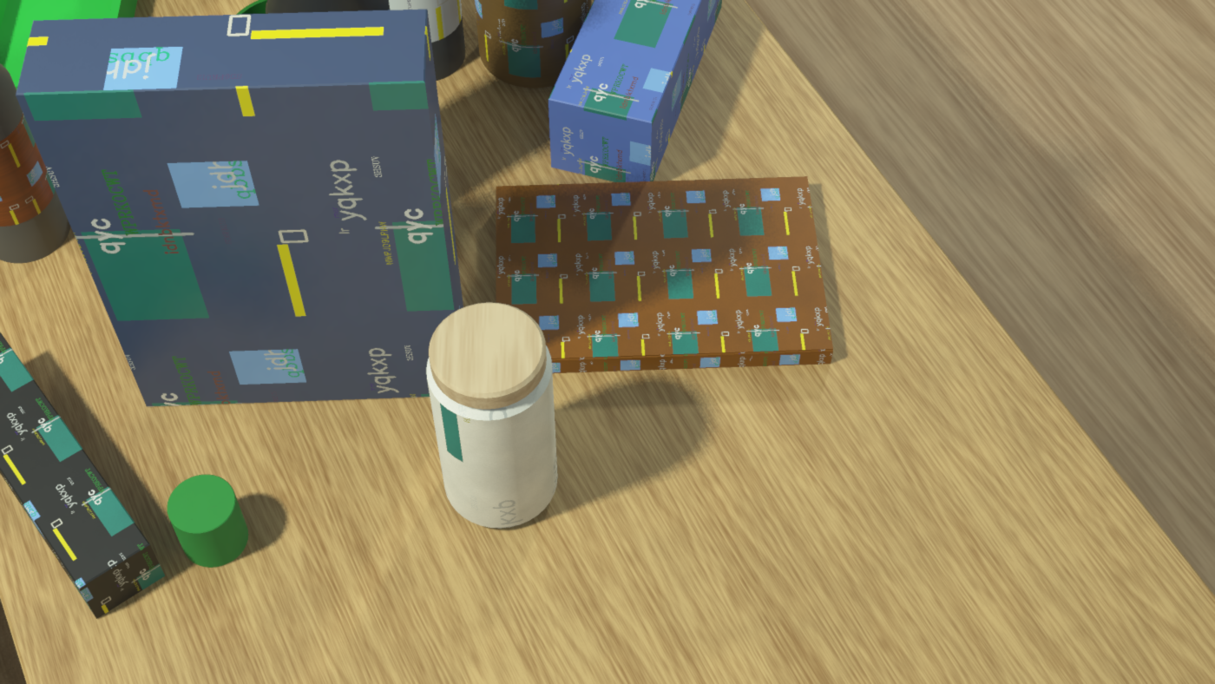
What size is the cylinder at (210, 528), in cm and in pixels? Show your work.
Physical size ≈ 5.7 cm
Edges: (191, 478), (224, 564)
Size in the image = √((224 - 191)² + (564 - 478)²) = 92 px
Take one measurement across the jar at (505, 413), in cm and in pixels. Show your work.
Physical size ≈ 6.8 cm
Edges: (434, 419), (554, 410)
Size in the image = √((554 - 434)² + (419 - 410)²) = 120 px
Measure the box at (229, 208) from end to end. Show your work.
Physical size ≈ 21.2 cm
Edges: (66, 214), (450, 201)
Size in the image = √((450 - 66)² + (214 - 201)²) = 384 px
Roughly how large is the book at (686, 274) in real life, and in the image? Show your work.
Physical size ≈ 22.0 cm
Edges: (497, 280), (821, 270)
Size in the image = √((821 - 497)² + (280 - 270)²) = 324 px
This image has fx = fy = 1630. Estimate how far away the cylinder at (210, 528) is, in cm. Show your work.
Distance = focal length × physical size / size in the image = 1630 × 5.7 / 92 = 101.0 cm
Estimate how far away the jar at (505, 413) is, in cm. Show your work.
Distance = focal length × physical size / size in the image = 1630 × 6.8 / 120 = 92.4 cm
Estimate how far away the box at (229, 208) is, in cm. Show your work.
Distance = focal length × physical size / size in the image = 1630 × 21.2 / 384 = 90.0 cm
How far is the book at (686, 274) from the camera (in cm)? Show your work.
Distance = focal length × physical size / size in the image = 1630 × 22.0 / 324 = 110.7 cm
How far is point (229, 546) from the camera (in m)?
0.978
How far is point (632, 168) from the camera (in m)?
1.151
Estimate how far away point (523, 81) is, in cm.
121.1
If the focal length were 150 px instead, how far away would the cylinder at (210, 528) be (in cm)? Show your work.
Distance = focal length × physical size / size in the image = 150 × 5.7 / 92 = 9.3 cm
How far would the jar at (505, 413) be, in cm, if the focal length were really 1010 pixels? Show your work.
Distance = focal length × physical size / size in the image = 1010 × 6.8 / 120 = 57.2 cm
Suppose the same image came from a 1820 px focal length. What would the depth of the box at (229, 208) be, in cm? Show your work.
Distance = focal length × physical size / size in the image = 1820 × 21.2 / 384 = 100.5 cm
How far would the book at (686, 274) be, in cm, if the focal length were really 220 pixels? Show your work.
Distance = focal length × physical size / size in the image = 220 × 22.0 / 324 = 14.9 cm
